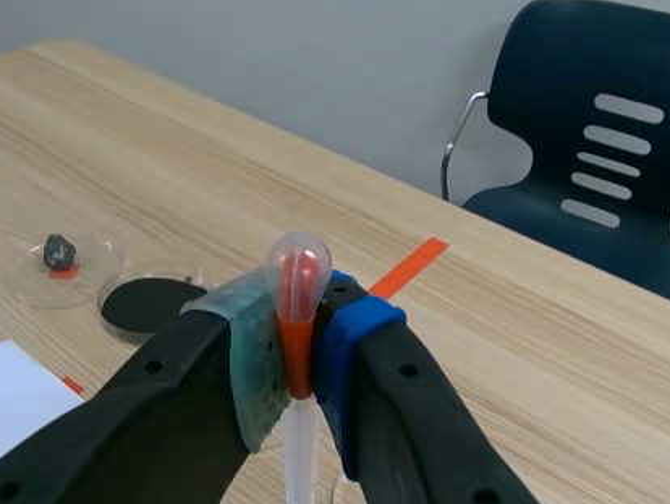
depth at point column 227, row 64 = 117.3 cm
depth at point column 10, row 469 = 6.5 cm
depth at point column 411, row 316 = 50.4 cm
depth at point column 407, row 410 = 7.6 cm
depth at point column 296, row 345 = 10.7 cm
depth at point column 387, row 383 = 8.2 cm
